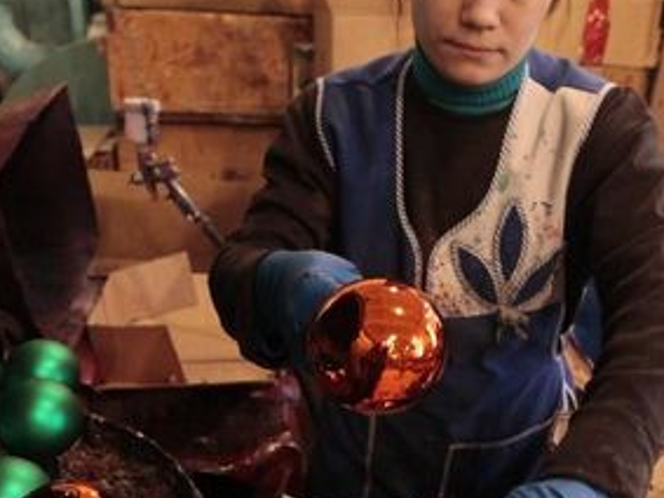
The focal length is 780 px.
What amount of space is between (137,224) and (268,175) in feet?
2.81

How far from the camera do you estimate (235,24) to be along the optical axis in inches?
72.7

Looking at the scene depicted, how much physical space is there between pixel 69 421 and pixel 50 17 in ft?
10.1

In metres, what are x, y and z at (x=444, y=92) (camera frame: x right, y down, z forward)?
(0.10, -0.15, 0.81)

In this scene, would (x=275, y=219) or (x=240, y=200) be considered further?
(x=240, y=200)

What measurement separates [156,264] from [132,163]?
2.29ft

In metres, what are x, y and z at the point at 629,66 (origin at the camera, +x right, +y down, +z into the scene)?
(0.62, -0.38, 1.85)

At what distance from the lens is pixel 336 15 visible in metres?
1.71

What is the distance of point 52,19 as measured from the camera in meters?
3.39

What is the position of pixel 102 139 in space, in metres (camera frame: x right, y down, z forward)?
(-0.63, -0.29, 2.12)

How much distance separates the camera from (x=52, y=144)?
5.04 ft

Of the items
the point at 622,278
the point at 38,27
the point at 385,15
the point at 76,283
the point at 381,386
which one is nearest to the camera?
the point at 381,386

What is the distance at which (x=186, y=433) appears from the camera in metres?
1.15

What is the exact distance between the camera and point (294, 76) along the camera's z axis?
1.90m

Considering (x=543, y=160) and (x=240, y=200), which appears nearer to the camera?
(x=543, y=160)

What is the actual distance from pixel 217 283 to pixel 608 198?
0.37 metres

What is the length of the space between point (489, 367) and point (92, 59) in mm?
2446

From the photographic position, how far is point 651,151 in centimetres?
78

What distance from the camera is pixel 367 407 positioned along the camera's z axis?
1.72 ft

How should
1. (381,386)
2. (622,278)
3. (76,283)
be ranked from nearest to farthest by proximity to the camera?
(381,386) < (622,278) < (76,283)

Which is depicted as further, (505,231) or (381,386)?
(505,231)

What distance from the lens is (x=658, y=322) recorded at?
2.23 feet

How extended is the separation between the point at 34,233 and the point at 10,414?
37.6 inches
